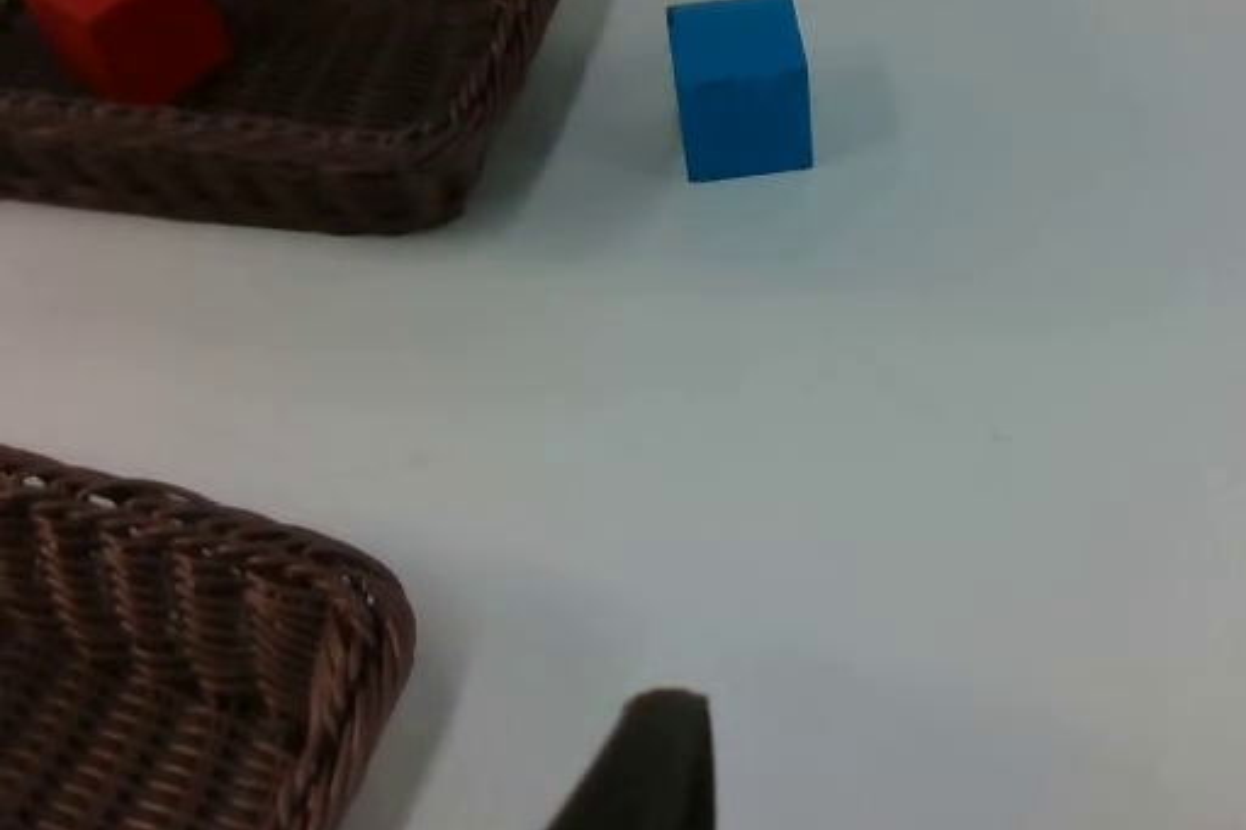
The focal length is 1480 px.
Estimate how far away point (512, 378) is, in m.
0.520
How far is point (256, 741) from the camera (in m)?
0.420
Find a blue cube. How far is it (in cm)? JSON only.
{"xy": [743, 86], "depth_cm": 54.9}
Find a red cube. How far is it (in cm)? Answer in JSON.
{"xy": [120, 6], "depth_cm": 56.1}
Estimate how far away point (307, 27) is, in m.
0.632
